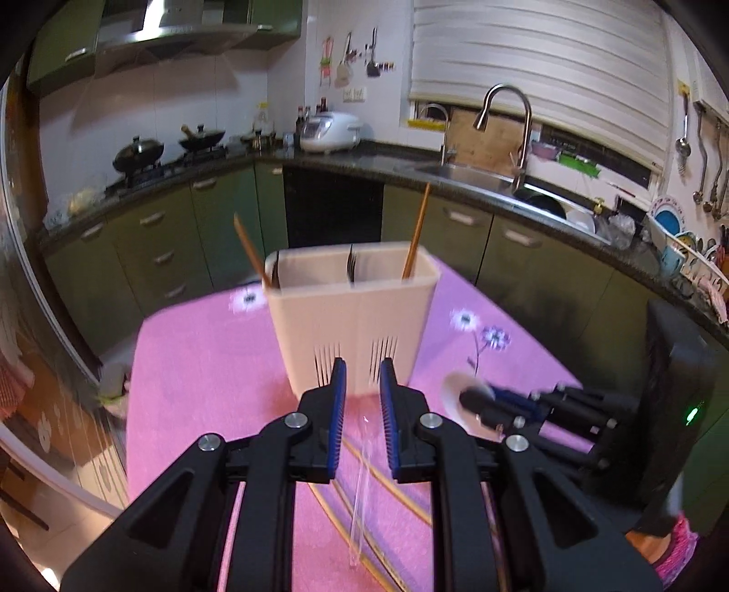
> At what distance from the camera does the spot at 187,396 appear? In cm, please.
28.5 cm
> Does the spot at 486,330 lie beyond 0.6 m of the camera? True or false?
false
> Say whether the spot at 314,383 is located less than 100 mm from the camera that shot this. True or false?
false
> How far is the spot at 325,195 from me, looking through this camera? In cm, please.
115.5 cm
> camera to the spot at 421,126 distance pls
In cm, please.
126.0 cm
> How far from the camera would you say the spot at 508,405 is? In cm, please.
15.3 cm
